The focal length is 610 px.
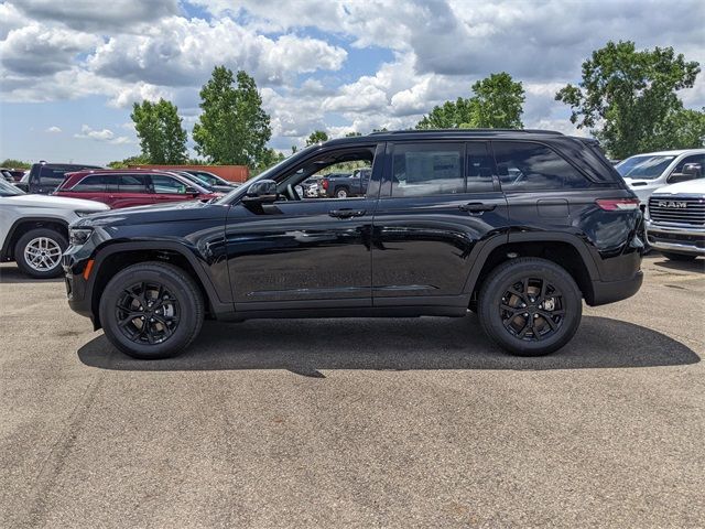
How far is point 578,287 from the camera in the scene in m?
5.07

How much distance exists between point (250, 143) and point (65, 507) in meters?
51.1

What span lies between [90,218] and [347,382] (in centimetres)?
255

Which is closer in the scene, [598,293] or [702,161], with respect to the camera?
[598,293]

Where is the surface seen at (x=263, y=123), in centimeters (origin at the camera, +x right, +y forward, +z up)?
(-774, 5284, 1226)

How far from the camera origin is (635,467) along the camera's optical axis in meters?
3.08

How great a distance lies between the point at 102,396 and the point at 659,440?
3.52 m

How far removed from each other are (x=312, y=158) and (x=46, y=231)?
228 inches

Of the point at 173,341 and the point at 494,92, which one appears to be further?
the point at 494,92

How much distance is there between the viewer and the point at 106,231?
485 centimetres

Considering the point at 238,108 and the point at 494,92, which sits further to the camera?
the point at 238,108

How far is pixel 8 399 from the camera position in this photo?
4.14 m

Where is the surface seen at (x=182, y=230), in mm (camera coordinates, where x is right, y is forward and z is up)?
(-1348, 4793, 266)

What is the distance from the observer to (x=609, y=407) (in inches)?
152

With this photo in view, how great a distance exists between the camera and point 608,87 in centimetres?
4641

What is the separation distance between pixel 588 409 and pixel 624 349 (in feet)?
5.10

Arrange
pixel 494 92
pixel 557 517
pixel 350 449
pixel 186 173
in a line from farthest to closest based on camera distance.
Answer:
pixel 494 92 > pixel 186 173 > pixel 350 449 > pixel 557 517

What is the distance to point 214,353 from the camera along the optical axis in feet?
16.9

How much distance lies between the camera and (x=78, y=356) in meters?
5.11

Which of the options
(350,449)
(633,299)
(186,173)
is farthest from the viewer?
(186,173)

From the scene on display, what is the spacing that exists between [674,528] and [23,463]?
3.18m

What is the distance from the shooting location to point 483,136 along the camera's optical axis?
16.2 ft

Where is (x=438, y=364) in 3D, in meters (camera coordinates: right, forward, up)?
(0.68, 4.77, -0.79)
